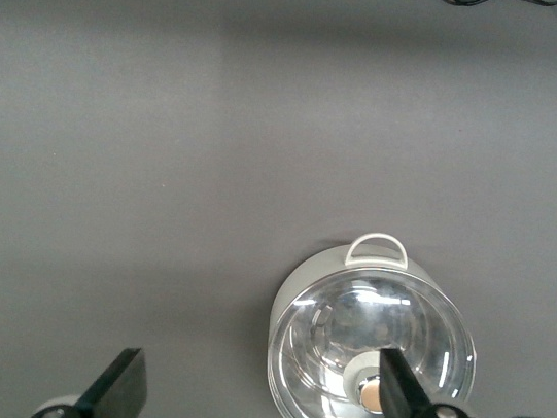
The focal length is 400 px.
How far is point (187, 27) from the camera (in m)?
0.539
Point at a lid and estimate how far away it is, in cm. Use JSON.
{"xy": [363, 310], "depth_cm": 57.3}
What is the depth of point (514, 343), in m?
0.590
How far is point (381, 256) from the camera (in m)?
0.463
